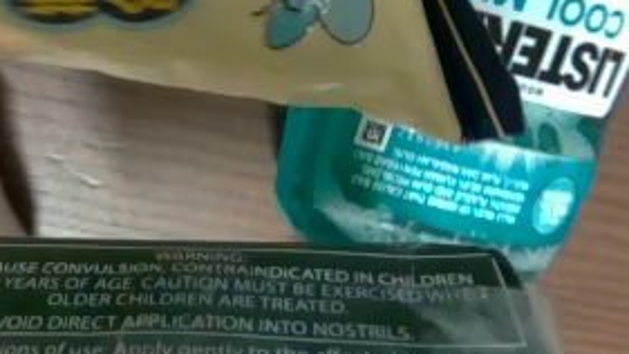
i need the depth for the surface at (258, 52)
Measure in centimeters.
8.5 cm
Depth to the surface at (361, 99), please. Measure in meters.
0.098 m
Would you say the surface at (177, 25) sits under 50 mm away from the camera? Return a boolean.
false
